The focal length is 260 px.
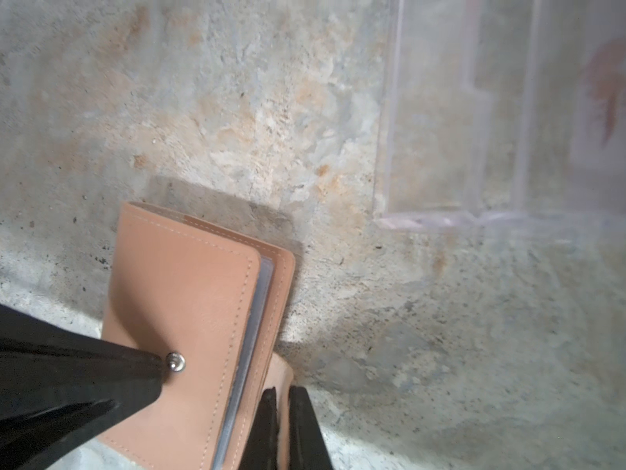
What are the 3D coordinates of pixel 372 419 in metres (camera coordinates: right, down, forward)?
(0.024, 0.072, 0.110)

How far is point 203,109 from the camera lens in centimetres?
12.2

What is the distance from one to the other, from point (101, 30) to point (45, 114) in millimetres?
57

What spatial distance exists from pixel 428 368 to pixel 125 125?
177 millimetres

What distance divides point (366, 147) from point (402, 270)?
0.155 ft

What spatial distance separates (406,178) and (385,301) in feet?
0.149

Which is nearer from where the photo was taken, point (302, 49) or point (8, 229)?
point (302, 49)

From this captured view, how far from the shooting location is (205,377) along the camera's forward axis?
11.0cm

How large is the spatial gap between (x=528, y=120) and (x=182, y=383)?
16.4 cm

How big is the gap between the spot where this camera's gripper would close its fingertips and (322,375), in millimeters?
25

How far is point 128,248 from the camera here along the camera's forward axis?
0.365 feet

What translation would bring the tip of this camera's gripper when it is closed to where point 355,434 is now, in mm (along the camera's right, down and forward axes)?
(27, 24, 19)

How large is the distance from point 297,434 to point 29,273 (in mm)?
191

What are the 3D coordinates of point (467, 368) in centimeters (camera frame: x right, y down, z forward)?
(5.8, 4.7, 10.3)

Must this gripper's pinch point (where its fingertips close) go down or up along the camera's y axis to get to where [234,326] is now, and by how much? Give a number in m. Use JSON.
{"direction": "up", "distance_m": 0.019}

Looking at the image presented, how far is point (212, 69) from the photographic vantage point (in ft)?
0.398

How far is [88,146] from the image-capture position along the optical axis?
5.34 inches

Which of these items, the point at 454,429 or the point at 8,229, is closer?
the point at 454,429

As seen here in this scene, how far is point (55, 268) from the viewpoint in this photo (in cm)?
14.1

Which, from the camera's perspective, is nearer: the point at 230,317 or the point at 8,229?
the point at 230,317

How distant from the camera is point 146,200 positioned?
0.422ft

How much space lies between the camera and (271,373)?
11.5cm

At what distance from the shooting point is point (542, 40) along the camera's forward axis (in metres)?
0.097

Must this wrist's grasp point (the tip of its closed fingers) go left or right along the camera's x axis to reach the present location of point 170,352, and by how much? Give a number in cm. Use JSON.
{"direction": "left", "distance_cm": 5.7}

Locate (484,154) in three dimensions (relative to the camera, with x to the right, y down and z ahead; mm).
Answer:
(59, -26, 100)
